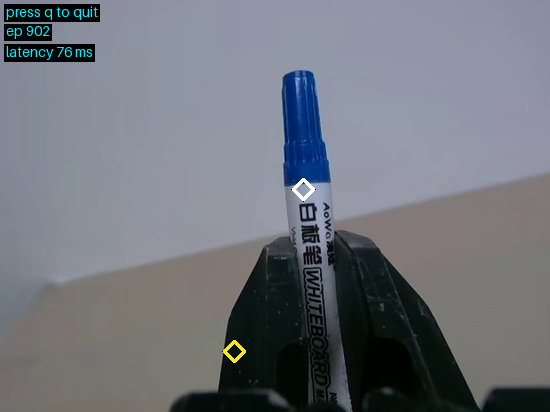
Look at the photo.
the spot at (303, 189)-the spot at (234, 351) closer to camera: The spot at (234, 351)
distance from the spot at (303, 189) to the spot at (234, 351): 0.04 m
